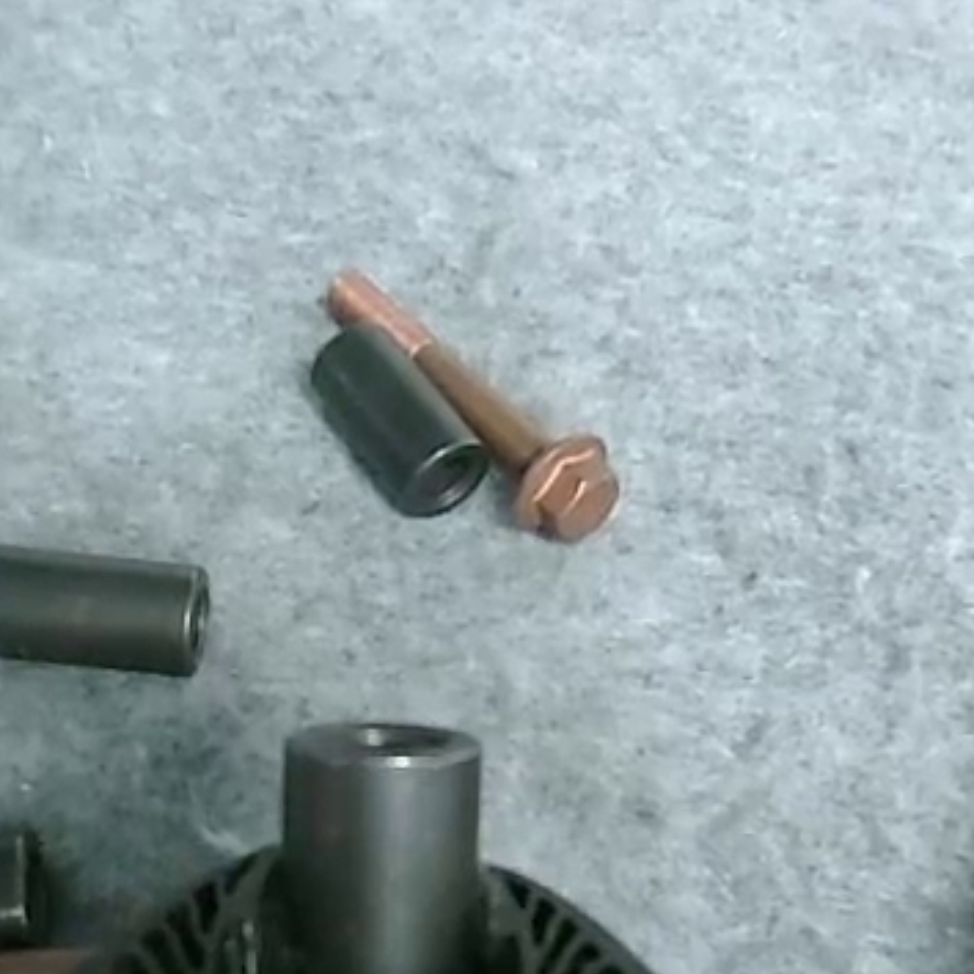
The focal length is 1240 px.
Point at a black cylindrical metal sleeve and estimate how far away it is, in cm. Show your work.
Position in the image: (48, 606)
Edges: (82, 663), (93, 556)
Apparent size = sqrt((93 - 82)^2 + (663 - 556)^2) = 108 px
Actual size: about 1.6 cm
Distance from the camera = focal length * actual size / apparent size = 1240 * 1.6 / 108 = 18.4 cm
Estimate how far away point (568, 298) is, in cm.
25.3
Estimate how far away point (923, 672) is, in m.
0.208
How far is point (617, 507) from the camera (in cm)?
22.2
